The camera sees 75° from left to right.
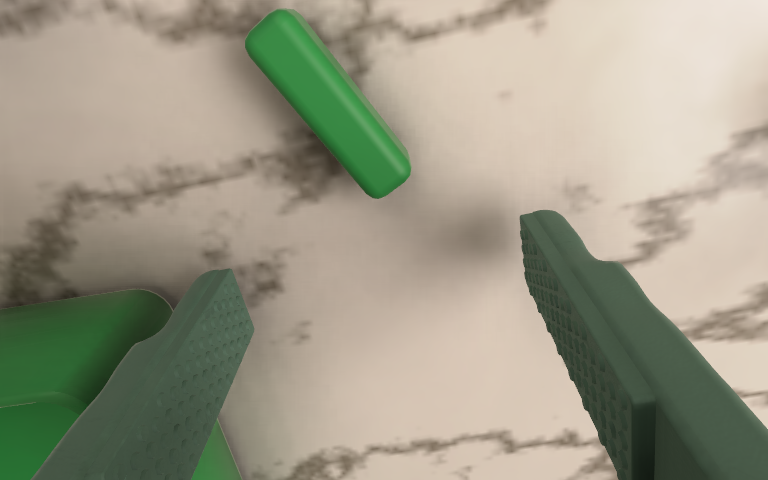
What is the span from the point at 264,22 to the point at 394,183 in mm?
47

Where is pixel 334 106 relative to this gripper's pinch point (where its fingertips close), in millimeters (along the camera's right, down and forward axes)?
(-10, -39, -30)

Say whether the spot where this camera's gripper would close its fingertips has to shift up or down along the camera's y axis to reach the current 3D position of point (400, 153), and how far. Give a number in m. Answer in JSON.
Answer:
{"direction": "up", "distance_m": 0.030}

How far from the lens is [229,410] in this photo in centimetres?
17.9

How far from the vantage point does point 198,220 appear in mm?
148

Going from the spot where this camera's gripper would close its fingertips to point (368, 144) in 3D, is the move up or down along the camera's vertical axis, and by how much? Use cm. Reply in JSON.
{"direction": "up", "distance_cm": 3.1}

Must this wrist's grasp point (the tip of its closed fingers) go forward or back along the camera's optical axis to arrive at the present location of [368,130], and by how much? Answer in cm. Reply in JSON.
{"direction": "back", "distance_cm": 2.7}

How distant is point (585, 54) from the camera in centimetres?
12.8

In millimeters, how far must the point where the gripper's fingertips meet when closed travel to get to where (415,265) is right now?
14

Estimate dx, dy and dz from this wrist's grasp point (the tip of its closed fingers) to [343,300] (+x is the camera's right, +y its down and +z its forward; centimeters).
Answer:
(-1.2, 1.1, 1.3)

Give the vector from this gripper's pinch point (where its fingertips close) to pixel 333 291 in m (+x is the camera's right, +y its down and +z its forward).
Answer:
(-0.015, 0.008, 0.012)

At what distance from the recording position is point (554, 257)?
11.0 cm

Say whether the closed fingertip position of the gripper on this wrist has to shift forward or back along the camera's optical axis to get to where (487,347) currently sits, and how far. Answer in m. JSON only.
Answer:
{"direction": "forward", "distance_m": 0.021}

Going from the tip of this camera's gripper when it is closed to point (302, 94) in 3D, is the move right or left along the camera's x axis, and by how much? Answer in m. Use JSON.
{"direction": "left", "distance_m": 0.017}

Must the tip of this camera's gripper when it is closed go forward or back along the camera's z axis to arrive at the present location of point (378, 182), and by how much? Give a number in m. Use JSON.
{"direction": "back", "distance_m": 0.022}

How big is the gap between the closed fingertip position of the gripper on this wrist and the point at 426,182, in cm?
2.8

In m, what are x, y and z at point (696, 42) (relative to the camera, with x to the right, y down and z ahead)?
(0.079, -0.050, 0.127)

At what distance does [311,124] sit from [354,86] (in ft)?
0.05

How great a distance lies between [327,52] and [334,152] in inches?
0.93

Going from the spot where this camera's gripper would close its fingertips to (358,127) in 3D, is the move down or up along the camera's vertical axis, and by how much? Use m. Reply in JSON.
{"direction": "up", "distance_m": 0.035}
